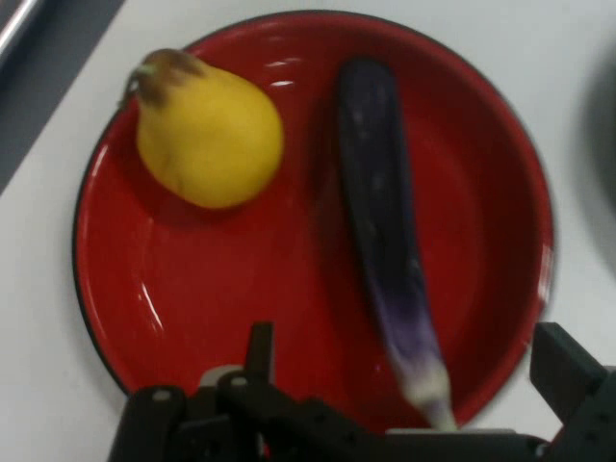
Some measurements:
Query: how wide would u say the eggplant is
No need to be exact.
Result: ~31 millimeters.
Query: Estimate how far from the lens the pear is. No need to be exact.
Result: ~281 millimeters.
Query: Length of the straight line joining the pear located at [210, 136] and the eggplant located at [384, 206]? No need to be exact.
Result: ~99 millimeters.
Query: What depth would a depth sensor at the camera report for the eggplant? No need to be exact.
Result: ~313 millimeters.
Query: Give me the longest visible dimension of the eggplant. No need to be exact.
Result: ~194 millimeters.
